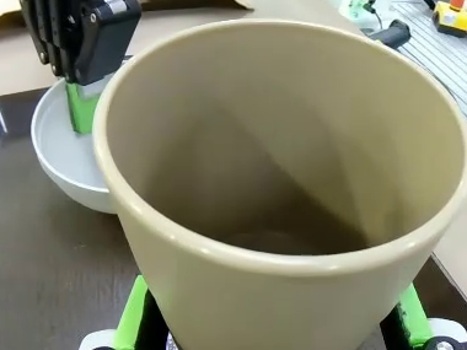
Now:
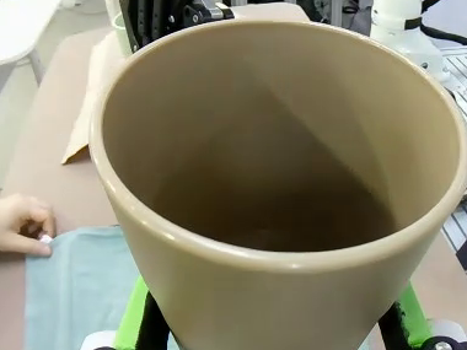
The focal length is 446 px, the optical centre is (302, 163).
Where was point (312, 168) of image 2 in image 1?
moved
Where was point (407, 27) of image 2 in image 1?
out of view
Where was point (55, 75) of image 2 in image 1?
out of view
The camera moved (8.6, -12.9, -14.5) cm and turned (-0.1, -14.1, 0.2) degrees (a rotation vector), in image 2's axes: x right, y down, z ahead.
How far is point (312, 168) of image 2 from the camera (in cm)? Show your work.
In image 1: it moved, so can't triangulate
Depth by eye: about 14.1 cm
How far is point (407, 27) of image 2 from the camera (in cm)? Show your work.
In image 1: out of view, so can't triangulate
Depth by eye: about 93.3 cm
